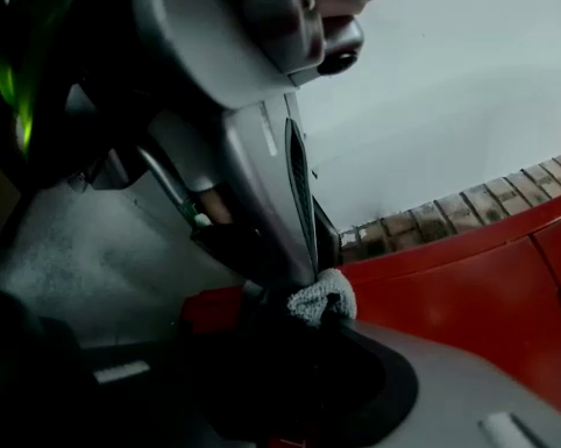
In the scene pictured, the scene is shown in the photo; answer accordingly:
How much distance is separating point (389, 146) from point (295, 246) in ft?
0.897

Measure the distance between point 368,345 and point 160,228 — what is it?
0.898 feet

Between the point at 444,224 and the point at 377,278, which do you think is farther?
the point at 444,224

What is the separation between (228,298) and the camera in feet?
0.558

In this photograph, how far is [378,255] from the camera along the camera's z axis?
0.301 m

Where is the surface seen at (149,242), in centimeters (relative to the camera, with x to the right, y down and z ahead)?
(-17.6, 2.4, 21.4)

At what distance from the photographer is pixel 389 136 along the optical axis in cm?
23.4

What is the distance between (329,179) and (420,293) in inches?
10.30

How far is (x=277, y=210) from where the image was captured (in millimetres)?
62

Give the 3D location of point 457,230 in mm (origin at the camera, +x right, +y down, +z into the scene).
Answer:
(311, 11, 217)

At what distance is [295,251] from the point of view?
0.083 meters

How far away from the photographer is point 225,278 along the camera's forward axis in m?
0.285

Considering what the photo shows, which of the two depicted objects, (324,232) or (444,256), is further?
(324,232)

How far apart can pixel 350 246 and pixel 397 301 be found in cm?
29.2

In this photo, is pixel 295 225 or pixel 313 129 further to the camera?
pixel 313 129

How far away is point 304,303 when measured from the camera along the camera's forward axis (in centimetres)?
7.6

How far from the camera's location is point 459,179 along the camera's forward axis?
0.235 m

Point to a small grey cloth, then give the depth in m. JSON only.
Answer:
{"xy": [320, 294], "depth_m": 0.076}
